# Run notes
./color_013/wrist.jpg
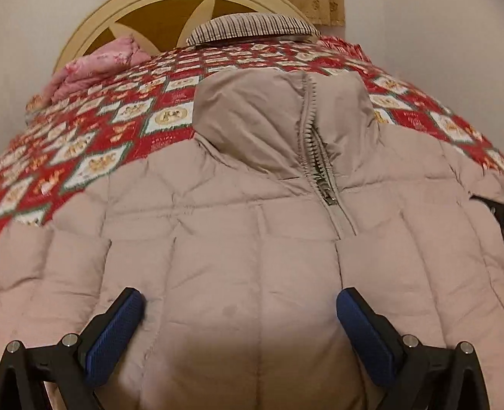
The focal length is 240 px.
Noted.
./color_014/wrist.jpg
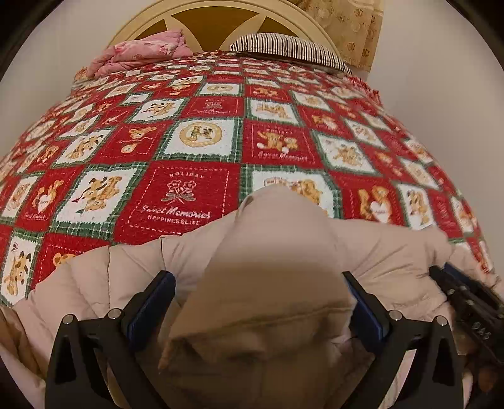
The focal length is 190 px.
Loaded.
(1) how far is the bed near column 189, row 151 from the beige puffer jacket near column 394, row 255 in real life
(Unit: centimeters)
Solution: I'd say 20.2 centimetres.
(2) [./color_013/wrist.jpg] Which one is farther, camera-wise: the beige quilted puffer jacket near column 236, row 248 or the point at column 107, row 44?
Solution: Probably the point at column 107, row 44.
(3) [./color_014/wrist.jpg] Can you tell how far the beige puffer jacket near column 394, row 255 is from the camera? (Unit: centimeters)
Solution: 10.1 centimetres, roughly.
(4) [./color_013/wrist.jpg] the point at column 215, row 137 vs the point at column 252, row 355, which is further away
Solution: The more distant is the point at column 215, row 137.
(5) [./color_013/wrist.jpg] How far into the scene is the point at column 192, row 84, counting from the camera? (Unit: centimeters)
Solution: Estimated at 43.6 centimetres.
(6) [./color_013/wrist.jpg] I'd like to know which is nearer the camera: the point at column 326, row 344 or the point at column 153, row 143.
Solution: The point at column 326, row 344 is closer.
